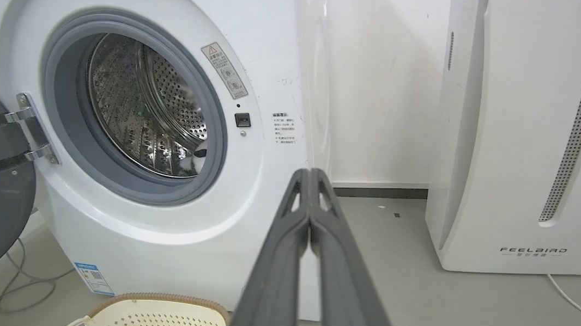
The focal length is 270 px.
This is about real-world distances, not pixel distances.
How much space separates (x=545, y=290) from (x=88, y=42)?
108.5cm

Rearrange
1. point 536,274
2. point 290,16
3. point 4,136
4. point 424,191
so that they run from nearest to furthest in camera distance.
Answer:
point 290,16
point 4,136
point 536,274
point 424,191

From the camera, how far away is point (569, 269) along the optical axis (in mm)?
581

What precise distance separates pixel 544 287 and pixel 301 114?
2.394ft

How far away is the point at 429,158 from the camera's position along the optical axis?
86.7cm

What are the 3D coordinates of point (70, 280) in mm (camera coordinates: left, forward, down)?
(660, 805, 351)

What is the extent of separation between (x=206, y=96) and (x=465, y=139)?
0.50 metres

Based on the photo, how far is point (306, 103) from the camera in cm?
37.5

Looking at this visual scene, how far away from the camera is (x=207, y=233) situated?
1.722 feet

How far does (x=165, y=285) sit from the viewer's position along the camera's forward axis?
622 mm

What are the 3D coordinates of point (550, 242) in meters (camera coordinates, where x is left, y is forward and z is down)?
(-0.582, 0.551, 0.179)

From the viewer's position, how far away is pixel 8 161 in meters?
0.48

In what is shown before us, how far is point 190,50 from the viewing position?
0.38m

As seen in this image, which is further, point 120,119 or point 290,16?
point 120,119

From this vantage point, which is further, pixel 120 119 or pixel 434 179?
pixel 434 179

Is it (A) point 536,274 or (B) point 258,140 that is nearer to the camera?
(B) point 258,140

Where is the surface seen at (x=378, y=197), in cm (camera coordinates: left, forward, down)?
(-32.9, 99.0, 13.1)

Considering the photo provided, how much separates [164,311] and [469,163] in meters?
0.70

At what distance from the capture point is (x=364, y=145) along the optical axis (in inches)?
35.38

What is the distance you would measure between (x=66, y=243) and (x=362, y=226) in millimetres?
792

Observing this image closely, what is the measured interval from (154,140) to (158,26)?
389 mm

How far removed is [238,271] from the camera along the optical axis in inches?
21.43

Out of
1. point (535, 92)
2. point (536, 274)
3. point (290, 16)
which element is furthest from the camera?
point (536, 274)
